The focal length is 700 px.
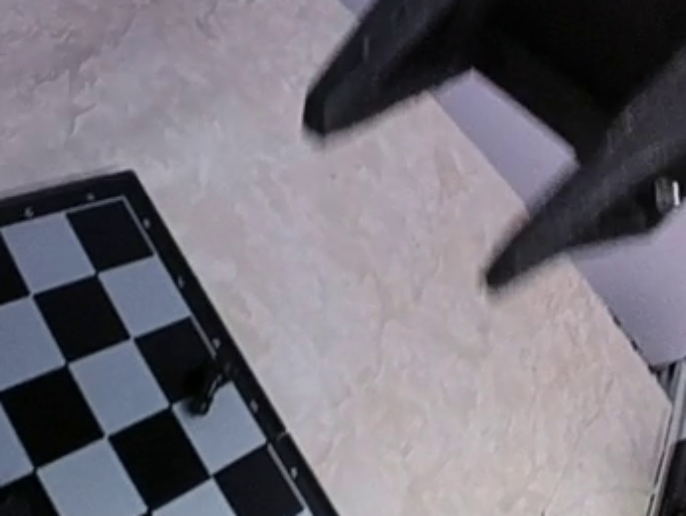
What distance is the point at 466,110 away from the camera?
0.649m

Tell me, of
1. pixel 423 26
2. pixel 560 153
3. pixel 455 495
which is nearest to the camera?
pixel 423 26

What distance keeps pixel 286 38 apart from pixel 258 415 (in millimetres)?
307

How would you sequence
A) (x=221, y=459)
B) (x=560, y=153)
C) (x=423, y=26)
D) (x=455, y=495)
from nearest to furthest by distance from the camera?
(x=423, y=26) → (x=221, y=459) → (x=455, y=495) → (x=560, y=153)

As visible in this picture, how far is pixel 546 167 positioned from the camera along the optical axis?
641mm

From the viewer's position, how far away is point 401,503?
335mm

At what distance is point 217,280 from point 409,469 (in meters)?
0.138

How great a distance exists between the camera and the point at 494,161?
0.659 m

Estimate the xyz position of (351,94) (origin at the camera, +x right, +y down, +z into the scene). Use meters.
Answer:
(0.002, -0.032, 0.136)

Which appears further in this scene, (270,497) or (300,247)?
(300,247)

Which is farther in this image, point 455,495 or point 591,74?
point 455,495

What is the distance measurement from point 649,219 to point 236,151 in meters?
0.271

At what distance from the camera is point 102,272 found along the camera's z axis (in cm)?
27.9

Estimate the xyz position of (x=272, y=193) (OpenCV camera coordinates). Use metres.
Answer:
(-0.039, -0.037, 0.395)

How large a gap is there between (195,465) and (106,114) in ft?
0.635

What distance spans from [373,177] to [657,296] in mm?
350

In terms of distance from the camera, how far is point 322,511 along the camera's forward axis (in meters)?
0.286

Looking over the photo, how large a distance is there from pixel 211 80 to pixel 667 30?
0.317m

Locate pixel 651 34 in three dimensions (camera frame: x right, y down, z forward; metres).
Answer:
(0.074, -0.053, 0.150)

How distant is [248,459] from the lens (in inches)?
10.86

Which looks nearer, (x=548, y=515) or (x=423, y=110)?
(x=548, y=515)

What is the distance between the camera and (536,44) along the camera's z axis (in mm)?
170

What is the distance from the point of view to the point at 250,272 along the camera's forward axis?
0.354 meters
